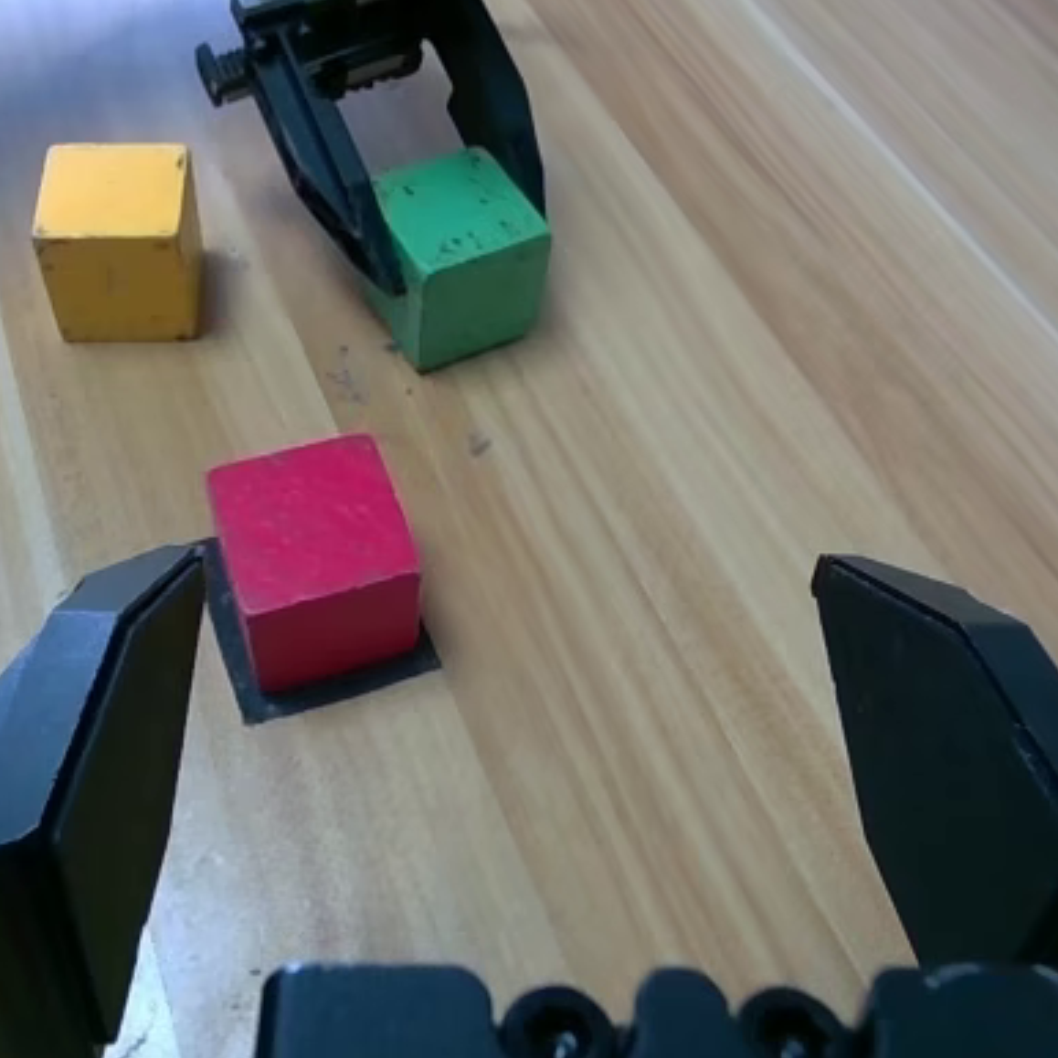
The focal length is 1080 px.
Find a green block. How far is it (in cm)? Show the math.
Position in the image: (470, 237)
Edge pixels: (423, 165), (488, 346)
Apparent size = sqrt((488 - 423)^2 + (346 - 165)^2) = 192 px
Real size: about 5.4 cm
Distance from the camera = focal length * real size / apparent size = 1080 * 5.4 / 192 = 30.4 cm
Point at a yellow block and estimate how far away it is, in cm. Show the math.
Position in the image: (116, 220)
Edge pixels: (116, 146), (116, 338)
Apparent size = 338 - 146 = 192 px
Real size: about 5.3 cm
Distance from the camera = focal length * real size / apparent size = 1080 * 5.3 / 192 = 29.8 cm
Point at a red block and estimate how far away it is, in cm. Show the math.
Position in the image: (311, 522)
Edge pixels: (291, 450), (350, 669)
Apparent size = sqrt((350 - 291)^2 + (669 - 450)^2) = 227 px
Real size: about 5.4 cm
Distance from the camera = focal length * real size / apparent size = 1080 * 5.4 / 227 = 25.7 cm
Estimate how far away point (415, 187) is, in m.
0.305
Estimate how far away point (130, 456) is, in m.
0.295
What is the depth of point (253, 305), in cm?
32.7
